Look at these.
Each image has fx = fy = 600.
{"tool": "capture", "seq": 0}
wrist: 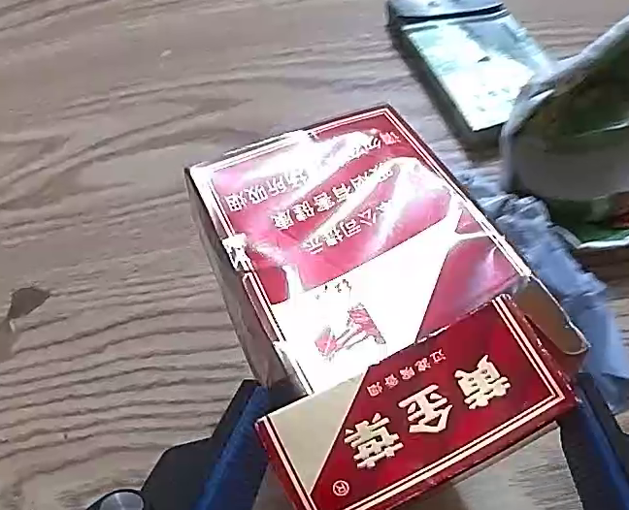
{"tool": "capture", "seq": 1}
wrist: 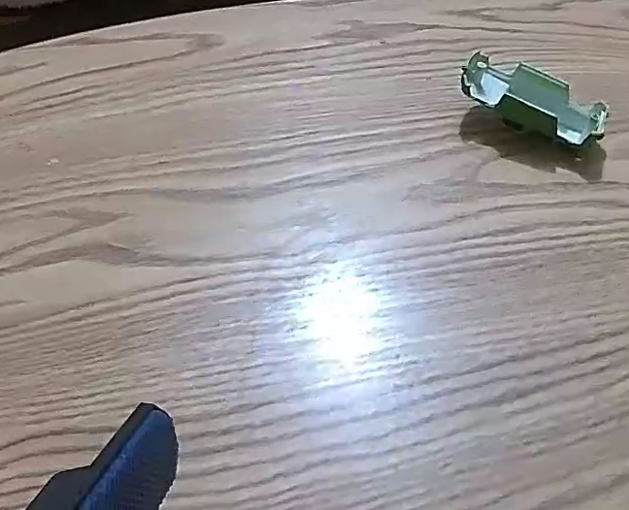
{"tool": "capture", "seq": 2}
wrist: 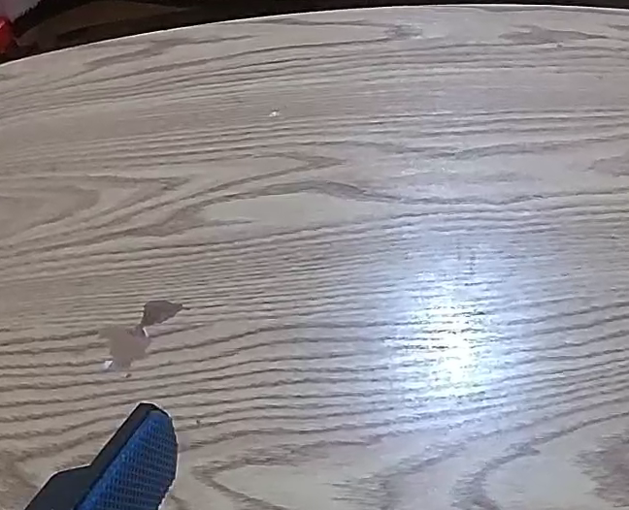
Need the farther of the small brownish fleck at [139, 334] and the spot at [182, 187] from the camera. spot at [182, 187]
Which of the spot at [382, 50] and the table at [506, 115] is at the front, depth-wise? table at [506, 115]
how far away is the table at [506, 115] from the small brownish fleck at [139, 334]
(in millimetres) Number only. 235
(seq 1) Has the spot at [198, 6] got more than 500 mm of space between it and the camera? Yes
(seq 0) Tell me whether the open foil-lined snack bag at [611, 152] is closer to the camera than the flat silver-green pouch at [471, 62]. Yes
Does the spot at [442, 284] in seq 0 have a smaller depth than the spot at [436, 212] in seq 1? Yes
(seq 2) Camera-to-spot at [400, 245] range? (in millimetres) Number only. 273
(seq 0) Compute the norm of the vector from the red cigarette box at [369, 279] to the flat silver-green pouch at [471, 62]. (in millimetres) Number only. 164
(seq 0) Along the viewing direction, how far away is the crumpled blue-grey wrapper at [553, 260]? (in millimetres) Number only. 163
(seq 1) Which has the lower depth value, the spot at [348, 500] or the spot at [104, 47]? spot at [348, 500]
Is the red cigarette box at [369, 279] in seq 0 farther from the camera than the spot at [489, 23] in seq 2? No
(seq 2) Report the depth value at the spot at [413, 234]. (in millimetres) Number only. 276
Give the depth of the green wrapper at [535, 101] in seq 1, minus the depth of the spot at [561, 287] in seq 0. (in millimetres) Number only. 120
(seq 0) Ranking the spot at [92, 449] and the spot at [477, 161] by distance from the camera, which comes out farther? spot at [477, 161]
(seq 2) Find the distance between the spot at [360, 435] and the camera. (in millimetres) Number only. 213
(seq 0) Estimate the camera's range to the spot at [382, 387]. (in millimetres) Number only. 105
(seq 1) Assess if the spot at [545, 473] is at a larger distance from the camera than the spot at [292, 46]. No
